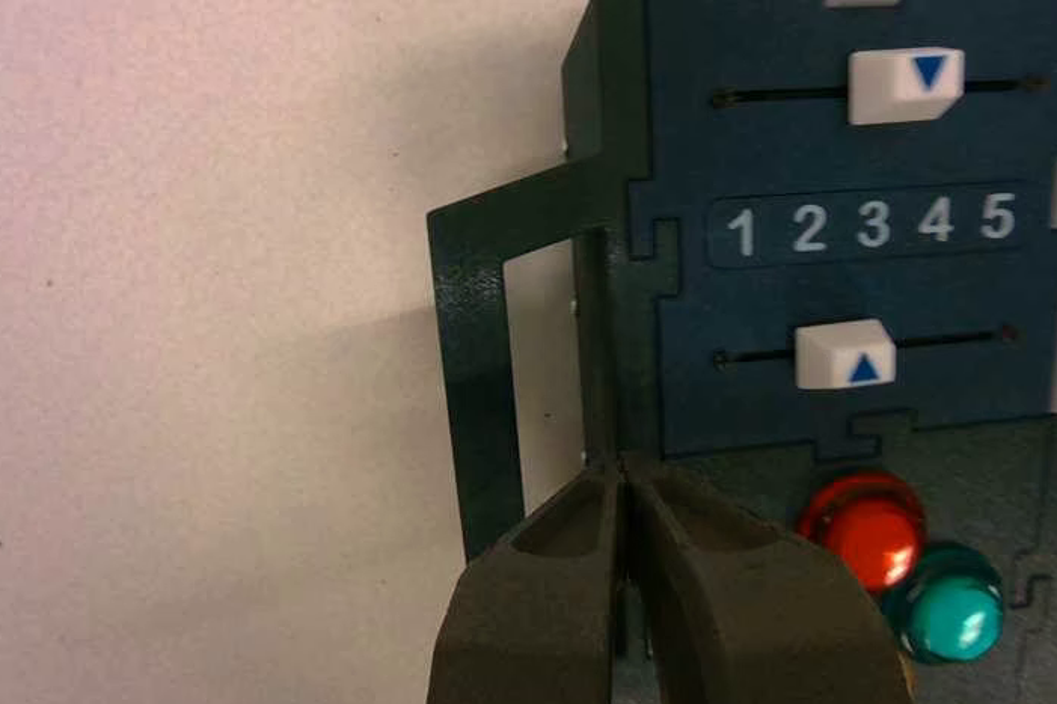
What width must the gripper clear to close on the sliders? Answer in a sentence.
It measures about 0.8 inches.
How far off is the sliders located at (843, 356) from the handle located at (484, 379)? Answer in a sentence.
The distance is about 3.0 inches.
